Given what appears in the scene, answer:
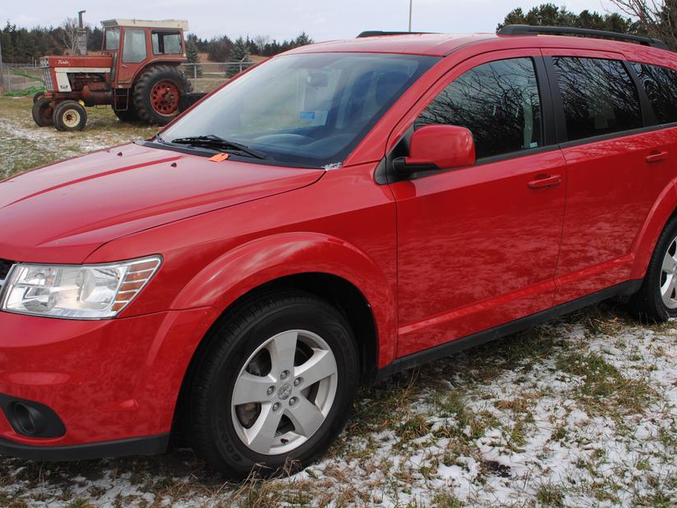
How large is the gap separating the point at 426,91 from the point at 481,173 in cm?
46

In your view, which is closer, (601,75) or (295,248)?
(295,248)

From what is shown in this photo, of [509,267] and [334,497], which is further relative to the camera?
[509,267]

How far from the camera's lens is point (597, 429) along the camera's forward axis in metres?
3.44

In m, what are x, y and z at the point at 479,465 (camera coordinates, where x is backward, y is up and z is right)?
(-3.14, -0.88, 0.59)

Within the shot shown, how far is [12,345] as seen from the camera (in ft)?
8.11

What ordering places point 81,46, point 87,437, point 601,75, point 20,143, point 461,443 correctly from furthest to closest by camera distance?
point 81,46 > point 20,143 > point 601,75 > point 461,443 > point 87,437

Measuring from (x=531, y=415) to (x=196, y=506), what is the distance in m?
1.63

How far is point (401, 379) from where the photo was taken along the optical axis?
156 inches

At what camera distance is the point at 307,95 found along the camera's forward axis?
11.9 ft

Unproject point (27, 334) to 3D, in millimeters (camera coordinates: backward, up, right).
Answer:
(-2480, -266, -1032)

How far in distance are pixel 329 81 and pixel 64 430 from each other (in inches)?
78.7

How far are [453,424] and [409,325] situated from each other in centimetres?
54

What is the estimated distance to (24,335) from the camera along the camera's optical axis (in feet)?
8.13

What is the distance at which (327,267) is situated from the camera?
291 cm

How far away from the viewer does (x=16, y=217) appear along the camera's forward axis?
2823 millimetres

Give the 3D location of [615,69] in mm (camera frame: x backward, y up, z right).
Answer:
(-4233, 1034, 1548)

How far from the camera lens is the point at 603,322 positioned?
4.72 meters

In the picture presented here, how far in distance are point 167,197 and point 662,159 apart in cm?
290

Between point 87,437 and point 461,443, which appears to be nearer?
point 87,437

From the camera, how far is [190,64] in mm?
31741

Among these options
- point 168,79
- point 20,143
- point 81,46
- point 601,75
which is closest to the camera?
point 601,75

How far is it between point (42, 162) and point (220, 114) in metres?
8.62
